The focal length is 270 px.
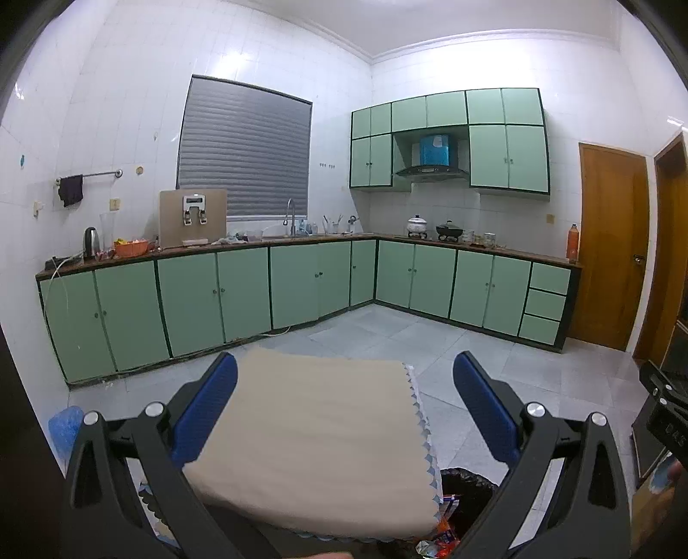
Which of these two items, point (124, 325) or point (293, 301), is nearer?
point (124, 325)

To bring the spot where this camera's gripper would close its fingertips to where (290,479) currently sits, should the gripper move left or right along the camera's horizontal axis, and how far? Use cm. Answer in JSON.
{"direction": "left", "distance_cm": 10.6}

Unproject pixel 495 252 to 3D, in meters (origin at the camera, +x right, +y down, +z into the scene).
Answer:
(1.330, -0.263, 2.085)

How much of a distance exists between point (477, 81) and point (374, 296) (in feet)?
9.919

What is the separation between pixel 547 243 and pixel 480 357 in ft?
4.709

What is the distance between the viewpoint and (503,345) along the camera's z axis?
1.988m

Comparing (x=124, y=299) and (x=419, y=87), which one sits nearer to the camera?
(x=124, y=299)

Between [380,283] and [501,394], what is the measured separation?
2.977 m

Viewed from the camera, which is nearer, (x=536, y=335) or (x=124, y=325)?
(x=124, y=325)

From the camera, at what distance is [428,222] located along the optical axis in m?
3.039

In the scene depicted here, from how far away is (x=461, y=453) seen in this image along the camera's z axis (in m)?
0.958

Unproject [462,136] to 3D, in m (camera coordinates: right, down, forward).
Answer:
(1.281, -1.595, 2.385)

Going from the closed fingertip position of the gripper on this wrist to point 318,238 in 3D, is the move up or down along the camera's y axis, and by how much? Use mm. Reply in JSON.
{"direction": "up", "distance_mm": 423}

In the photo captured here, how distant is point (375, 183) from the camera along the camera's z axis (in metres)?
3.002

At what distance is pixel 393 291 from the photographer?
293.1 cm

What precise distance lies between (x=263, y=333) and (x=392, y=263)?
61.47 inches

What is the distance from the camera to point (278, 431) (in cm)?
52.5

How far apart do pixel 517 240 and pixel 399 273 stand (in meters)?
1.358

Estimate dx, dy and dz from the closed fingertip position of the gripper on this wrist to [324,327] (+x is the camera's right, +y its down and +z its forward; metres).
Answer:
(-0.201, 0.376, 2.280)

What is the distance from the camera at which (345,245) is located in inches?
103.00

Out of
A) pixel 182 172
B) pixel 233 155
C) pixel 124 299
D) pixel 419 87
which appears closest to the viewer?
pixel 124 299

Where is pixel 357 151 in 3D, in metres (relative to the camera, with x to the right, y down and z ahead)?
(0.153, -1.659, 3.087)

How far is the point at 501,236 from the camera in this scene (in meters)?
2.464

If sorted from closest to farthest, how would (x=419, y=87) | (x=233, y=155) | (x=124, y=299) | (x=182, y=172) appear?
(x=124, y=299) < (x=182, y=172) < (x=233, y=155) < (x=419, y=87)

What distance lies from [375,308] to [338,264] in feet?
2.395

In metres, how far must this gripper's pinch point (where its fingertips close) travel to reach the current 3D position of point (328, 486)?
0.430

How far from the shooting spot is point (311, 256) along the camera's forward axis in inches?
91.08
